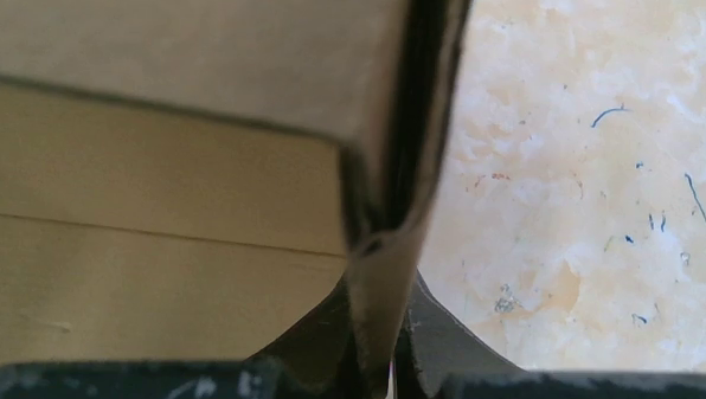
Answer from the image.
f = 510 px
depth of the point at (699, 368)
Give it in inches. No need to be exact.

About 8 in.

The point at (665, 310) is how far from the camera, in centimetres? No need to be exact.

It's about 21 cm away.

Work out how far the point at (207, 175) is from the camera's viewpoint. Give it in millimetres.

It's 148 mm away.

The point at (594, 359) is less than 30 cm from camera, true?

yes

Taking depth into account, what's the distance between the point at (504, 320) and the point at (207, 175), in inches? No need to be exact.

Just about 5 in.

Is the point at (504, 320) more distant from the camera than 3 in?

yes

